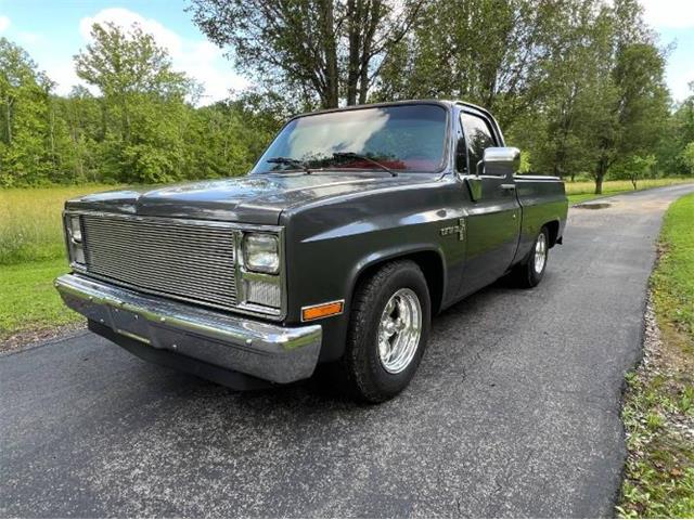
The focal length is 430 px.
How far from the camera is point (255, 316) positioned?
207cm

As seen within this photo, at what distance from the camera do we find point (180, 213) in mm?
2229

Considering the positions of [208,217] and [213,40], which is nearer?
[208,217]

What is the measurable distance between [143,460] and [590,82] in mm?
28512

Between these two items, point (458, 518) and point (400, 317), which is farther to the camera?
point (400, 317)

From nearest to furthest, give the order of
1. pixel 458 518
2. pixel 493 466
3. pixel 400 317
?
pixel 458 518 → pixel 493 466 → pixel 400 317

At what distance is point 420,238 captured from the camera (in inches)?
107

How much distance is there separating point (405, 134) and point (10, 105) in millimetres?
43521

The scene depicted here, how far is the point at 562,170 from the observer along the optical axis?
27.9 metres

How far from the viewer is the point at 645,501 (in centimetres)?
185

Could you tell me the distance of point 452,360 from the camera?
131 inches

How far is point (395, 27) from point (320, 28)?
5.58ft

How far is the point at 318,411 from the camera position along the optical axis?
2605mm

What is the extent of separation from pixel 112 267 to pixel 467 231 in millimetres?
2487

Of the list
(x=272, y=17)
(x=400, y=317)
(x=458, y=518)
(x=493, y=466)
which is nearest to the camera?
(x=458, y=518)

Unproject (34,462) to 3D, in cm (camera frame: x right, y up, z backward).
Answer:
(-157, -102, -217)

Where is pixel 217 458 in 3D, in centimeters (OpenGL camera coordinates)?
(-65, -100, -218)

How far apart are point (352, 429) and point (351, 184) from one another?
1.41 metres

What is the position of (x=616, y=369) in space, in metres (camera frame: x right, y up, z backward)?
(1.95, -0.79, -3.12)

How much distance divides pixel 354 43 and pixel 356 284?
842 cm

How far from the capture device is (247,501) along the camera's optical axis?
6.20 ft

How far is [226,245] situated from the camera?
2.09m

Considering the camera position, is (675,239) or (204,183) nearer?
(204,183)
